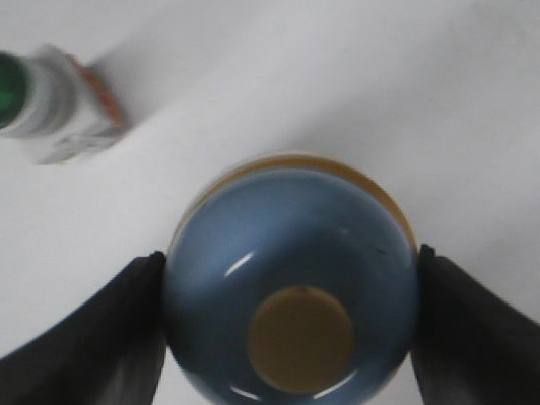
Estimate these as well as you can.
**Question:** What's nearer the camera in this picture, the bell at (291,289) or the green-capped switch at (24,107)?
A) the green-capped switch B) the bell
**Answer:** B)

**Question:** camera to point (55,344) distance pls
A) 2.1cm B) 4.0cm C) 15.6cm D) 8.0cm
**Answer:** D)

**Question:** What's the depth of point (479,165) in this frame?
A) 23.2cm B) 7.6cm C) 4.3cm D) 13.3cm
**Answer:** A)

**Question:** When you look at this photo, can you tell me which of the two, point (266,246) or point (479,135), is positioned farther away from the camera that took it?
A) point (479,135) B) point (266,246)
**Answer:** A)

